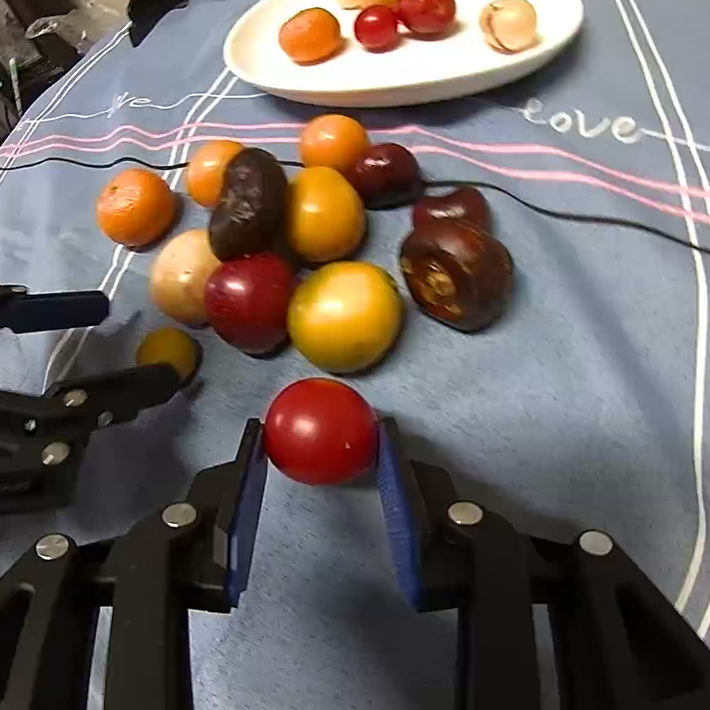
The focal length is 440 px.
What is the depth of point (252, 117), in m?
0.269
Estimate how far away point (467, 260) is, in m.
0.137
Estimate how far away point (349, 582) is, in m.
0.128
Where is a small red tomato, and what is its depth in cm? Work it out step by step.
Pixel: (321, 431)
Opposite edges: (263, 431), (378, 431)
Size in the image = 378 - 263 = 115 px
True size: about 3.1 cm
Distance = focal length * true size / size in the image = 440 * 3.1 / 115 = 11.9 cm
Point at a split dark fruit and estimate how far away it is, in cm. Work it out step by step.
Pixel: (457, 277)
Opposite edges: (400, 249), (506, 295)
Size in the image = sqrt((506 - 400)^2 + (295 - 249)^2) = 116 px
True size: about 4.1 cm
Distance = focal length * true size / size in the image = 440 * 4.1 / 116 = 15.6 cm
